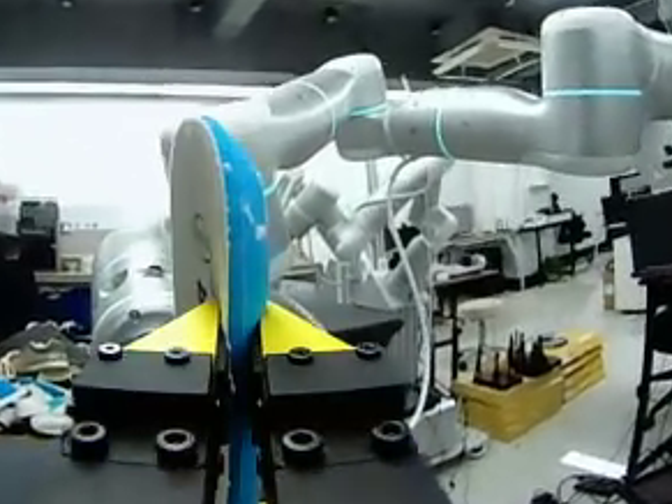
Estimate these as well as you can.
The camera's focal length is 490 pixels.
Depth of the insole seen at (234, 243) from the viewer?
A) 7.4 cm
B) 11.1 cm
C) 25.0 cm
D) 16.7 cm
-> B)
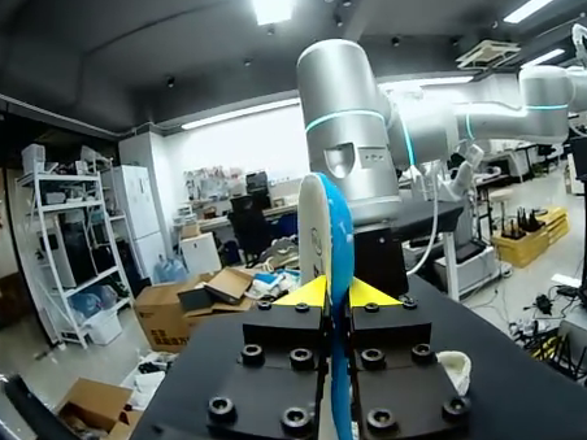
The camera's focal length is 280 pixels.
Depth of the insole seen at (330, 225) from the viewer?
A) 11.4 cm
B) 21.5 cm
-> A)
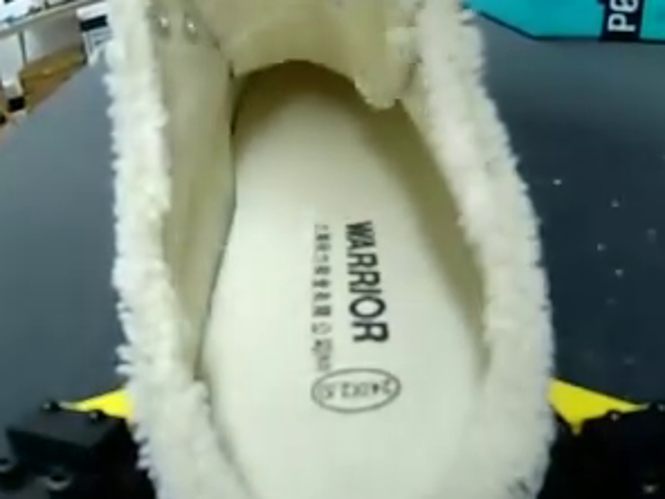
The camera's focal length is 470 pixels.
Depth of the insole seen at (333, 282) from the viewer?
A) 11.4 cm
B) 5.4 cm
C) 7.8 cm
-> A)
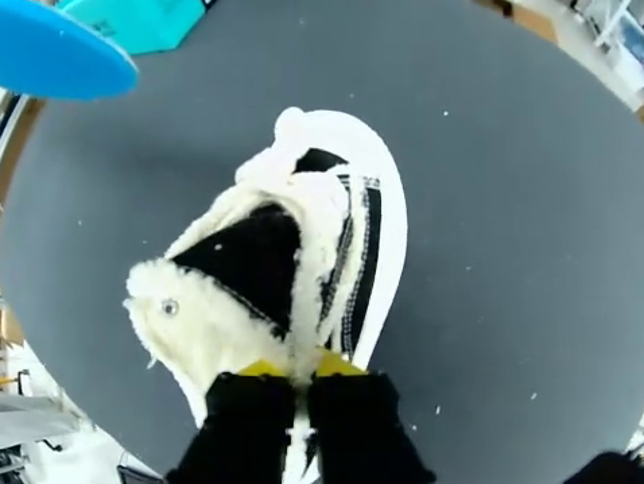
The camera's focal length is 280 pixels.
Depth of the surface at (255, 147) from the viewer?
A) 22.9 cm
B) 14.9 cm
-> A)
